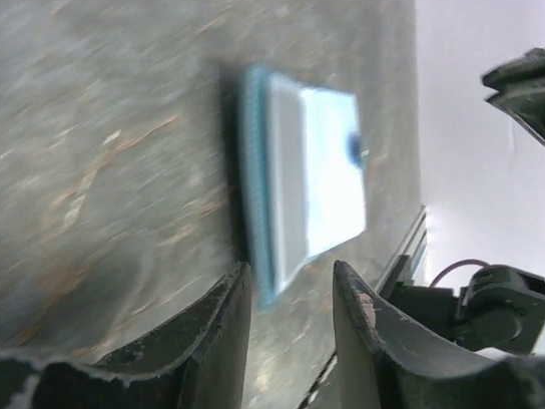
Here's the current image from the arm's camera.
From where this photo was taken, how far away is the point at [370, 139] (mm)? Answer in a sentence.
The distance from the camera to the point at [370, 139] is 402 millimeters.

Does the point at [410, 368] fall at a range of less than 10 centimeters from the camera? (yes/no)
Yes

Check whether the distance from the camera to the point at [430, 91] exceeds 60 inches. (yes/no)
No

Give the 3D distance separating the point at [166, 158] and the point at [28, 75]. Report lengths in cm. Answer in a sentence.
As the crow flies, the point at [166, 158] to the point at [28, 75] is 5.2 centimeters.

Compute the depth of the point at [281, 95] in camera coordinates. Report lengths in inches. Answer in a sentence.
The camera sees the point at [281, 95] at a depth of 7.9 inches.

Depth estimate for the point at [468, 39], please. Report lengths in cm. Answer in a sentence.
In camera coordinates, the point at [468, 39] has a depth of 63.2 centimeters.

